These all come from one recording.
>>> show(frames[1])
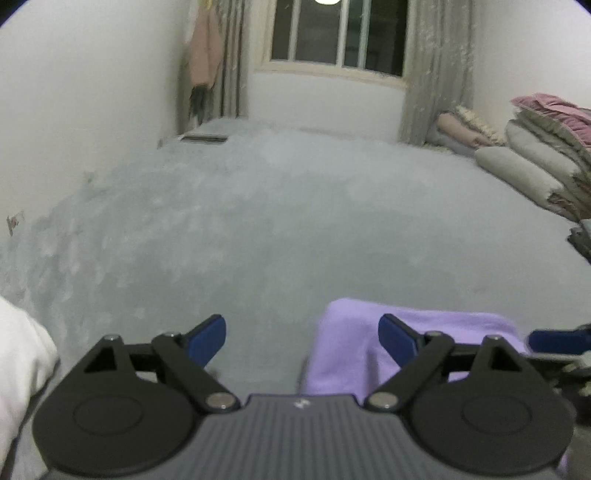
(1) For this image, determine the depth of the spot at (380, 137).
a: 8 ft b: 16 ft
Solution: a
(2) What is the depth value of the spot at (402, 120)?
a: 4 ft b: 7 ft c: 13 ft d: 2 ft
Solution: b
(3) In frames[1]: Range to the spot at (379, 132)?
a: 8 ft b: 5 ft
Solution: a
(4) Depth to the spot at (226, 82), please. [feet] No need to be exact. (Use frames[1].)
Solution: 6 ft
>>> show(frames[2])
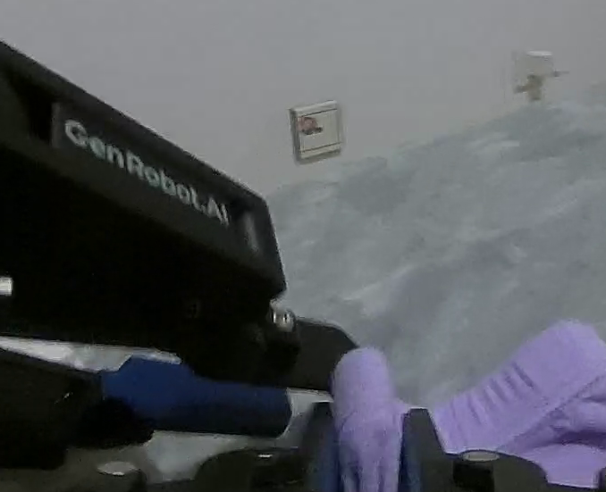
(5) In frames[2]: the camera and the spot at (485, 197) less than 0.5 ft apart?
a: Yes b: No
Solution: b
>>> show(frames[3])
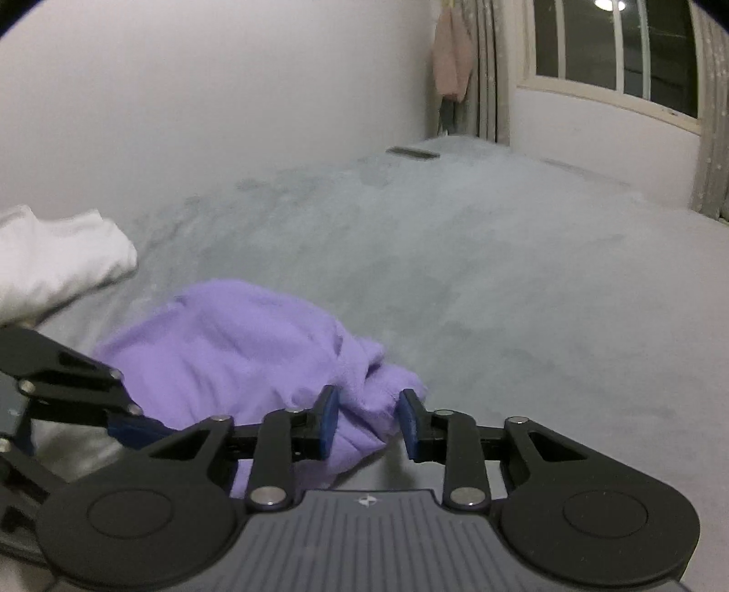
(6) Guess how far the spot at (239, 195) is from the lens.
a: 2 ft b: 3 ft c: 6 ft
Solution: a
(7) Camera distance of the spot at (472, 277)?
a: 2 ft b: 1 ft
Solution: b
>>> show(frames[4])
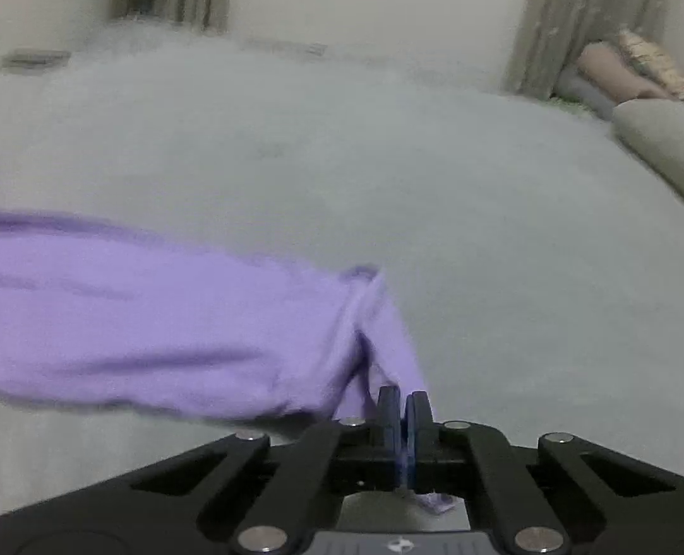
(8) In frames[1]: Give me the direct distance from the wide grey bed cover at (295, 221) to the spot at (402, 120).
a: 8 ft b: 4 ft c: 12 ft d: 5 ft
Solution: a
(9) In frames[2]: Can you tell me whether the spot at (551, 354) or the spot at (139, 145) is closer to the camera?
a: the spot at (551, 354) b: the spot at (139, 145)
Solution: b
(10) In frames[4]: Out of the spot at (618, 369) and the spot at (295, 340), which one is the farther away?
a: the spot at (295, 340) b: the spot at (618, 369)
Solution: b
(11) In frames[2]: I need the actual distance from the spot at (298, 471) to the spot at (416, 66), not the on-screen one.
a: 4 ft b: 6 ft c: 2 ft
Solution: a
